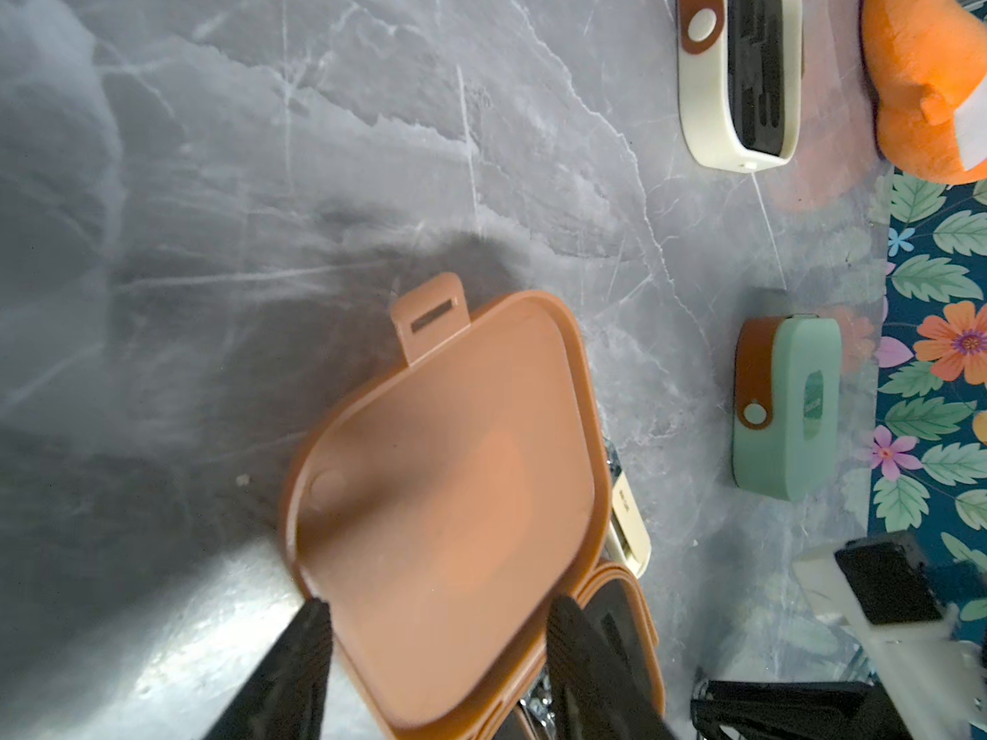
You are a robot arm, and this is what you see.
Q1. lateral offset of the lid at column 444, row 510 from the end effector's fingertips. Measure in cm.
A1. left 0.1cm

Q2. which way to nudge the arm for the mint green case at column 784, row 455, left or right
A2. right

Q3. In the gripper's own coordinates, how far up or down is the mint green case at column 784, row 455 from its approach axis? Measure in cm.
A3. down 7.6cm

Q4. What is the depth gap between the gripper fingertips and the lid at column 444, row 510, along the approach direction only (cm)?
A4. about 3.6cm

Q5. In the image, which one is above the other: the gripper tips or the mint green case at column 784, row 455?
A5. the mint green case at column 784, row 455

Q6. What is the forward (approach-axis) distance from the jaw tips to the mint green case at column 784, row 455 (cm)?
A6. about 15.1cm

